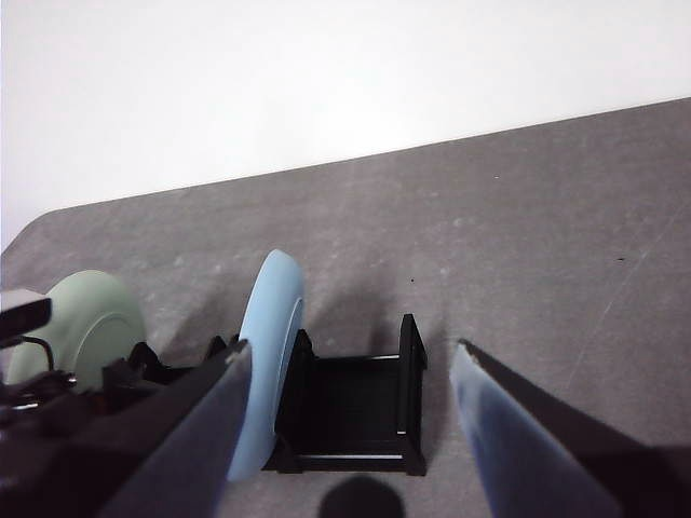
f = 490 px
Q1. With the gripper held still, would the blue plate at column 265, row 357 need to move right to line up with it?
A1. Yes.

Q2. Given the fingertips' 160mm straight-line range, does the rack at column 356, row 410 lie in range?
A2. No.

